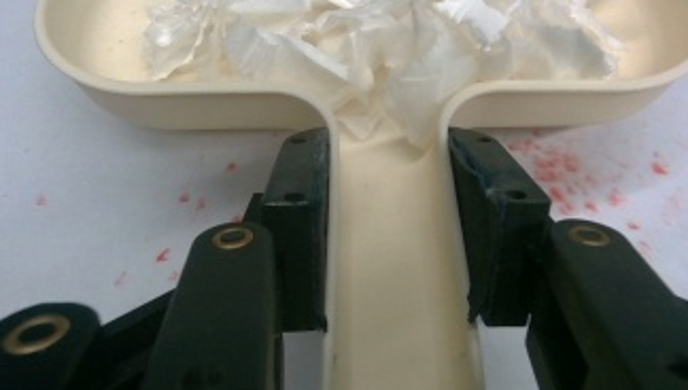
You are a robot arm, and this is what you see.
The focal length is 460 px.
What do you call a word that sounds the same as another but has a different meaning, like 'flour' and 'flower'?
A homophone

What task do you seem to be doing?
I seem to be holding a dustpan-like scoop to collect or carry crumpled, see-through scraps.

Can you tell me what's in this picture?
Two black gripper jaws are on either side of the handle of a cream-coloured scoop holding crumpled, whitish see-through scraps, above a pale surface with red marks.

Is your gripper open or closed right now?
It is partly open, with its jaws on either side of a cream-coloured handle.

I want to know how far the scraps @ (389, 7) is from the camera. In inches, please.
about 4.3 inches

